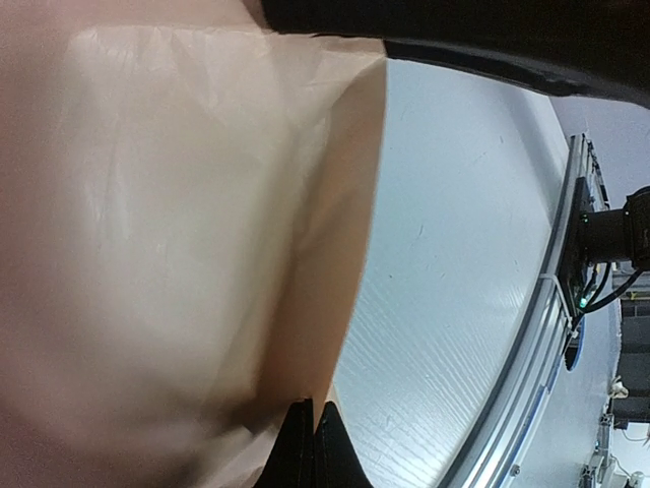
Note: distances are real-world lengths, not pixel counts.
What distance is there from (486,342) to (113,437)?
0.24 m

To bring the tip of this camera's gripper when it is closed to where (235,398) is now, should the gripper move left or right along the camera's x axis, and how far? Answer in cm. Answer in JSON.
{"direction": "left", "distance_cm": 3.5}

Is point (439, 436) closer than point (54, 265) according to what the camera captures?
No

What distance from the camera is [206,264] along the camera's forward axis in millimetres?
133

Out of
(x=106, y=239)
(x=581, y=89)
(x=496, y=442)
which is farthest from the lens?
(x=496, y=442)

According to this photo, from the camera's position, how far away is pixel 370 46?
94 millimetres

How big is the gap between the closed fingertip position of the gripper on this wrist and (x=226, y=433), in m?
0.06

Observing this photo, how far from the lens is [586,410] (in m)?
0.38

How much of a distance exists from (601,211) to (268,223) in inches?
15.75

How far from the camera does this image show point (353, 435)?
154 millimetres

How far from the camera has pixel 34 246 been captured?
9.2 centimetres

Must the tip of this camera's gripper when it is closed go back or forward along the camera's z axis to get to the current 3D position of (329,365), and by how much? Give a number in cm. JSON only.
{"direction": "forward", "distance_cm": 5.1}

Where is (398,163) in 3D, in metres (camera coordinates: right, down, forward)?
(0.046, -0.041, 0.186)

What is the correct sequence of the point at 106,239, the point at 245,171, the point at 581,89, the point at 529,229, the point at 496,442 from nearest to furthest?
1. the point at 581,89
2. the point at 106,239
3. the point at 245,171
4. the point at 496,442
5. the point at 529,229

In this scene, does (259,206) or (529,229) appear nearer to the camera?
(259,206)

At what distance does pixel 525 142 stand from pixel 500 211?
11.4cm

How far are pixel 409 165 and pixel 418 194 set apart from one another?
1.8cm

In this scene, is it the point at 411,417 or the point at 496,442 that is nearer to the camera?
the point at 411,417

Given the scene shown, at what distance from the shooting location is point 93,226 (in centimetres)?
10.7

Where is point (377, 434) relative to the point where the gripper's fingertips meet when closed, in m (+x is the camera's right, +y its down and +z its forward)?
(0.032, 0.053, 0.069)

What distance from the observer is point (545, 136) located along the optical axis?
0.35 metres

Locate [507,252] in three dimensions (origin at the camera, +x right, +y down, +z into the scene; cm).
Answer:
(15.4, 1.2, 25.1)

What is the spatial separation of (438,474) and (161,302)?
0.21 meters

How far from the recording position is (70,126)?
10.1 cm

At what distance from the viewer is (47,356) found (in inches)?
3.58

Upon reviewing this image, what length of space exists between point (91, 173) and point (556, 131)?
1.650 feet

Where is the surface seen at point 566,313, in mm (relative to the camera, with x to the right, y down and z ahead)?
(268, 82, 299)
